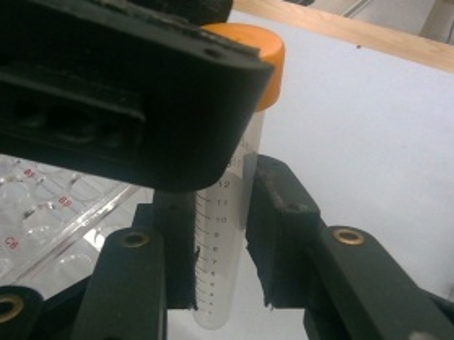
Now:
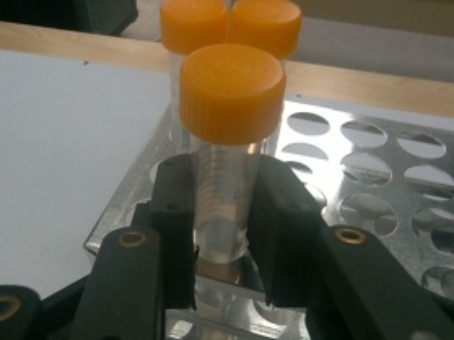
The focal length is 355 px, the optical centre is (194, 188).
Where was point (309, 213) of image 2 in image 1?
on the gripper
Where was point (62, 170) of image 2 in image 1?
[358, 146]
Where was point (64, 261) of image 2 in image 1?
[378, 230]
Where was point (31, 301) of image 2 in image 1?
on the gripper
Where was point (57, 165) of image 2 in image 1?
[352, 140]
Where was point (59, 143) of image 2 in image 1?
[349, 121]
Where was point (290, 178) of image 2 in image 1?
on the gripper
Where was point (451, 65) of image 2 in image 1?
out of view
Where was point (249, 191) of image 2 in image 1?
on the gripper
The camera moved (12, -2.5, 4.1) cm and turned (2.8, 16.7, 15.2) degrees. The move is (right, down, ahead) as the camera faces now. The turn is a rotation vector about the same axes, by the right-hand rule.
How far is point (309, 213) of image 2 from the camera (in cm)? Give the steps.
Match in image 1: it moves with the camera, so can't triangulate
Depth by eye ~ 7.3 cm
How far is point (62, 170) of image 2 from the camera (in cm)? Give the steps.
Match in image 1: (358, 146)
Lens distortion: small
With the camera's turn undone = (358, 146) rotated by (-2.8, -16.7, -15.2) degrees = (232, 141)
Disparity in x = 232 - 62 = 170 px
Pixels from centre = 232 - 194 = 38 px
Depth = (focal length * move right - pixels from centre * move ahead) / disparity = (355 * 12 - 38 * 4.1) / 170 = (4260 - 155.8) / 170 = 4104.2 / 170 = 24.1 cm
